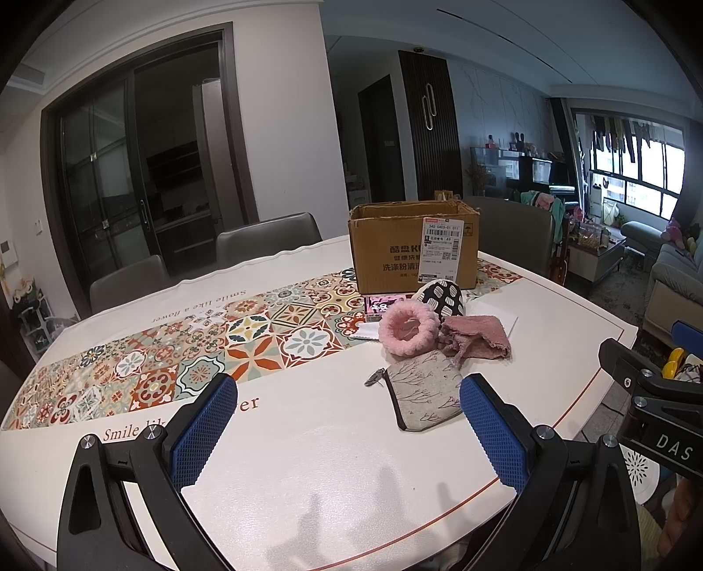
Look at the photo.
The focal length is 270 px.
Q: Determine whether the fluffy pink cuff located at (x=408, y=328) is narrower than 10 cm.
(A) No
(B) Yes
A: B
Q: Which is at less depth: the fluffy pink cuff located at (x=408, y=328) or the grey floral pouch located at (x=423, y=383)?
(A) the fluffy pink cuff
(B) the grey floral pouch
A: B
